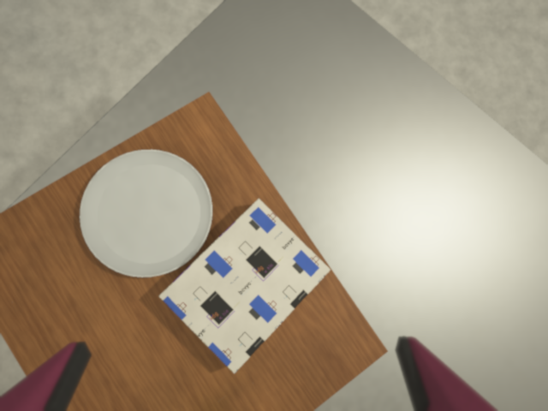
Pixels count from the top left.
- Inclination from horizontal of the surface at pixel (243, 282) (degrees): 0
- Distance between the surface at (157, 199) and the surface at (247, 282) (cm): 14.1
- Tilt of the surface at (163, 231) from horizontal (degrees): 0
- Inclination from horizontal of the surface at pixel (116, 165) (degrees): 42
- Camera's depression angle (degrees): 79
